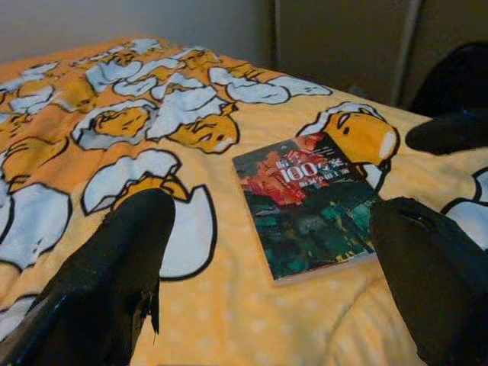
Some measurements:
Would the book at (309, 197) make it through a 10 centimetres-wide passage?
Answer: no
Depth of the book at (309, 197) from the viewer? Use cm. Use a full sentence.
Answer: The camera is separated from the book at (309, 197) by 34.6 centimetres.
